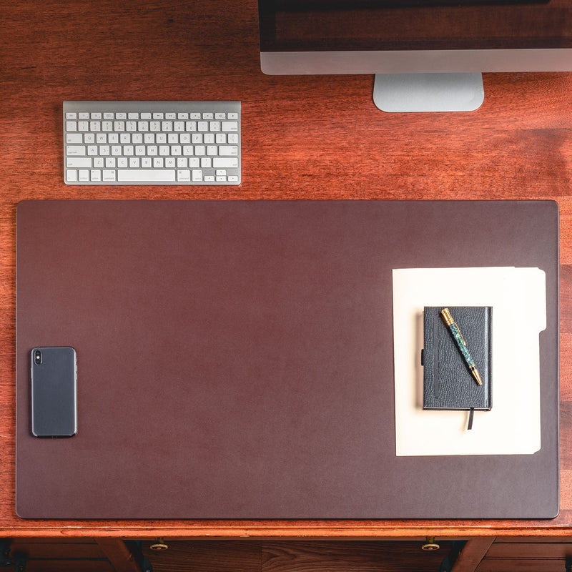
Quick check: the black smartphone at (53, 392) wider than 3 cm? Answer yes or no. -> yes
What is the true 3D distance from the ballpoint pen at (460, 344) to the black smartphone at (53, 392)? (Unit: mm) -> 644 mm
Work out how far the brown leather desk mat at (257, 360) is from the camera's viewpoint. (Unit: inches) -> 51.1 in
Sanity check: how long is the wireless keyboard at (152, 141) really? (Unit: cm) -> 28.5 cm
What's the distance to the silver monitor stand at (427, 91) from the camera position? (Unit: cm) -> 131.8 cm
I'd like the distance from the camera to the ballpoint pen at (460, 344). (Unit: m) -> 1.273 m
